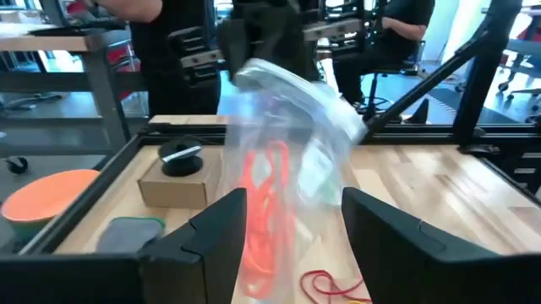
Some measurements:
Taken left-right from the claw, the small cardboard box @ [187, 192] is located 0.143 meters left.
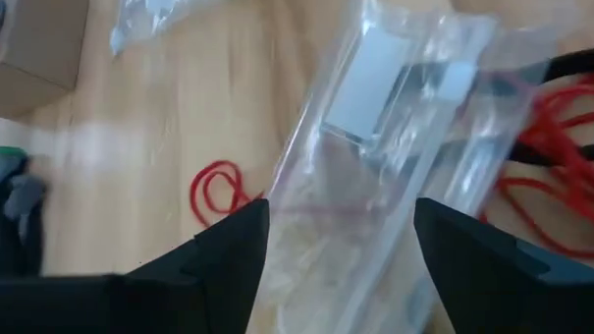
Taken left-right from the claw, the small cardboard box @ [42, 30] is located 0.247 meters left.
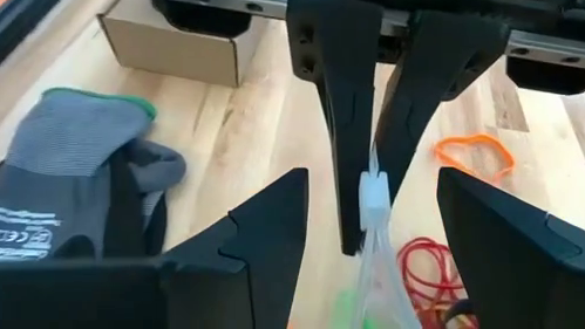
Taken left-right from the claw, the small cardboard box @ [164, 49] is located 0.151 meters left.
